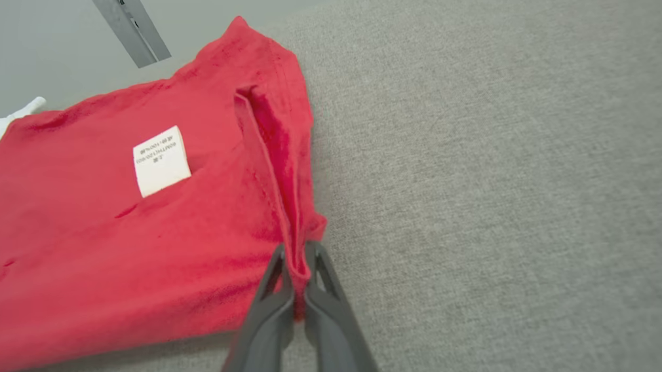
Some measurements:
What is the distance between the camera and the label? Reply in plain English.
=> Judging by eye, the label is 5.9 inches from the camera.
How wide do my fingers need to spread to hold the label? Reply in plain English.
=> Edge to edge, the label spans 1.0 inches.
